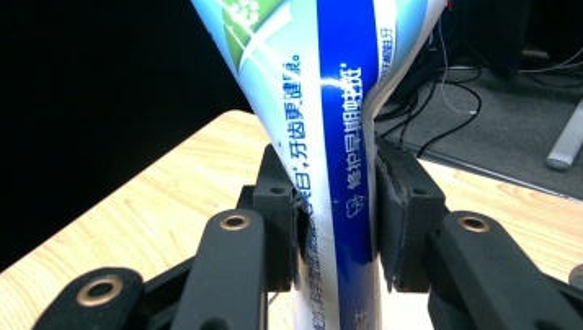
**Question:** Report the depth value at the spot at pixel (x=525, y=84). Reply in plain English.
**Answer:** I'd say 1578 mm.

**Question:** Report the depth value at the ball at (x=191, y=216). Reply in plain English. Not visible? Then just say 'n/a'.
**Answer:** n/a

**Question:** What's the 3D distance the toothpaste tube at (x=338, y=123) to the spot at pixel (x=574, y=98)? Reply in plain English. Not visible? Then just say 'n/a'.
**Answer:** 1804 mm

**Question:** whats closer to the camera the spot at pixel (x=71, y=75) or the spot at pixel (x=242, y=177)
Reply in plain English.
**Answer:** The spot at pixel (x=242, y=177) is closer to the camera.

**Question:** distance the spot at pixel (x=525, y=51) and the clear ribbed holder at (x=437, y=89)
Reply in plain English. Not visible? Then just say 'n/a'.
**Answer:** n/a

